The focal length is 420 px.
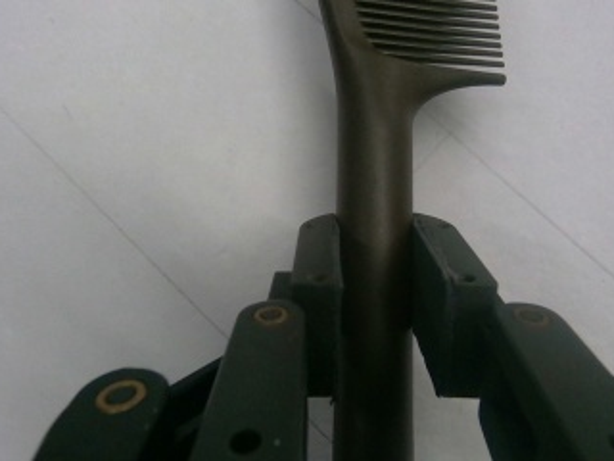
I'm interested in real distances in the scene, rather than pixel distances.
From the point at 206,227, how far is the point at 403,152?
0.068 metres

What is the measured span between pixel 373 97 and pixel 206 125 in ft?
0.218

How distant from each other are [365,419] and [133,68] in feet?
0.411

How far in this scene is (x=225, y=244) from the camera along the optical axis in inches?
5.07

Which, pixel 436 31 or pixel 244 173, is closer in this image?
pixel 436 31

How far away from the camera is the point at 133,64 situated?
13.8 cm

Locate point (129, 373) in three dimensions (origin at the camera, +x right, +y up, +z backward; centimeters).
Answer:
(-2.6, -2.1, -6.3)

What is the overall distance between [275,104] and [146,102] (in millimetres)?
41

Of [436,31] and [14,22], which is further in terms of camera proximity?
[14,22]

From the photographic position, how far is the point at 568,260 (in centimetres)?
12.0

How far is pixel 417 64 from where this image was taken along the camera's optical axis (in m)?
0.086

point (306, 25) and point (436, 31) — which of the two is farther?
point (306, 25)

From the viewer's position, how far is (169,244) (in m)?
0.130

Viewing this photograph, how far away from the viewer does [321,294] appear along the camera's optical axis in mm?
71

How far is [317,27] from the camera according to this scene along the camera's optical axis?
0.442 ft

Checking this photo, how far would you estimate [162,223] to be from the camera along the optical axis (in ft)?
0.430

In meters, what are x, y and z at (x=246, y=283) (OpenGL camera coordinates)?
(-0.018, -0.016, -0.127)
